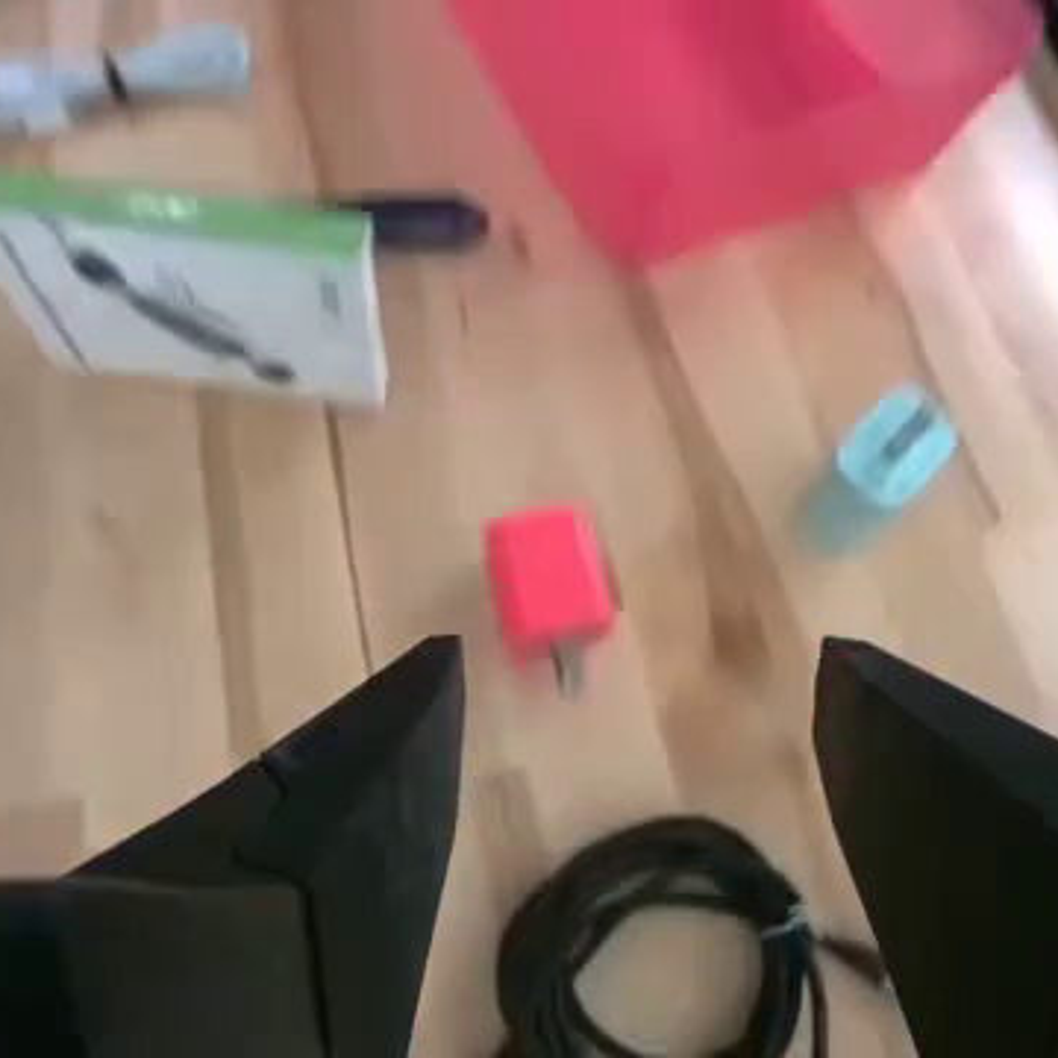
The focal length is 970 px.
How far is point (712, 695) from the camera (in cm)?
31.4
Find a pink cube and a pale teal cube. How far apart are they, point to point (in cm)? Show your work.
Pink cube: pixel (548, 577), depth ~ 28.7 cm
Pale teal cube: pixel (891, 448), depth ~ 30.7 cm
Offset across the image ~ 11.6 cm
Depth offset = 30.7 - 28.7 = 2.0 cm
Straight-line distance = sqrt(offset across the image**2 + depth offset**2) = sqrt(11.6**2 + 2.0**2) = 11.8 cm
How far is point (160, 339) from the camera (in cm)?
31.0
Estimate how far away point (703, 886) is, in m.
0.286
